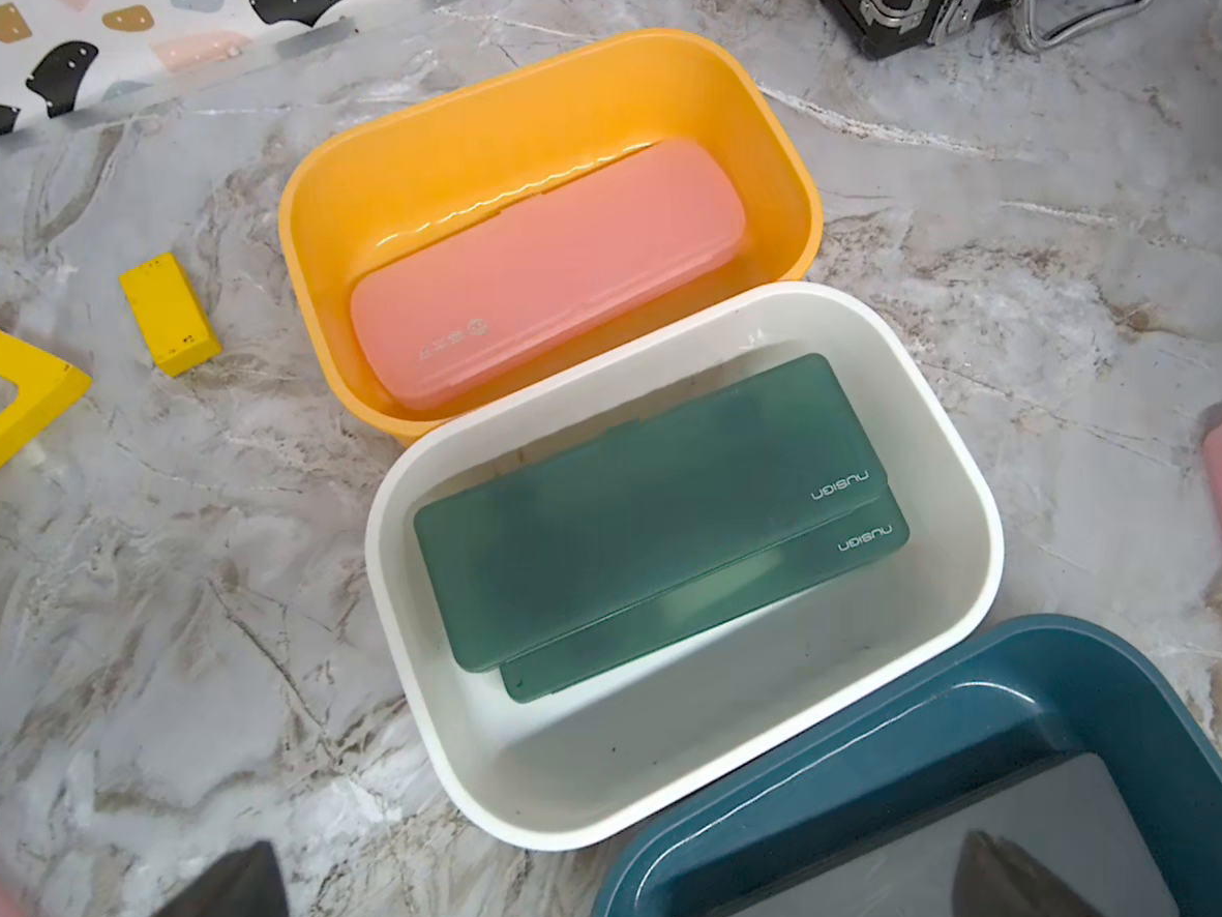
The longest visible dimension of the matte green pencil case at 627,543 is 19 centimetres.
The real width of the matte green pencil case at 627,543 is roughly 9 centimetres.
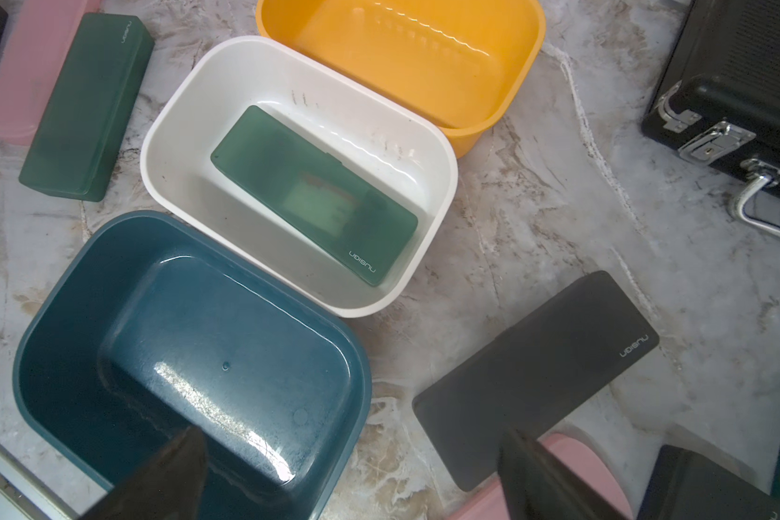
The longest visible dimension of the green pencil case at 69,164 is 20 centimetres.
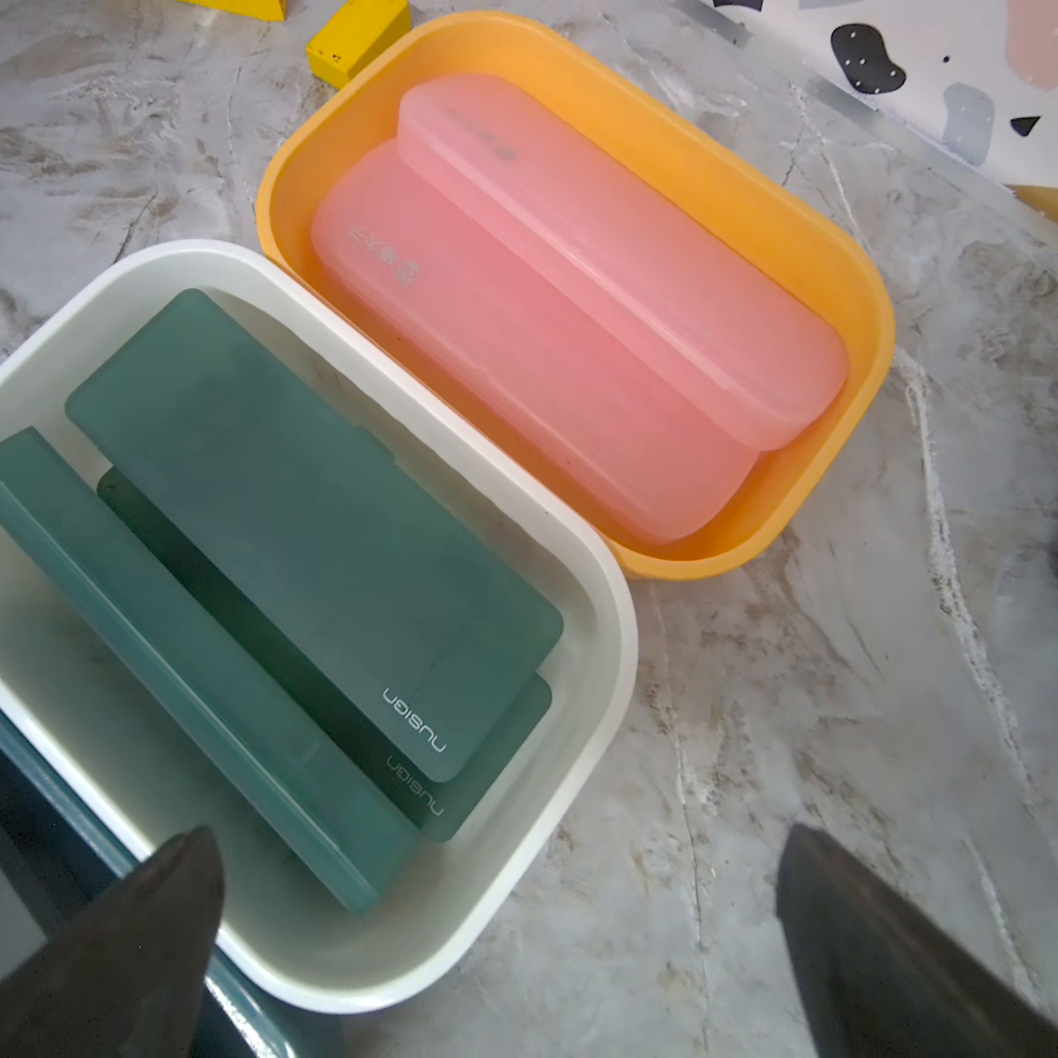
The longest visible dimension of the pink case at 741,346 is 21 centimetres.
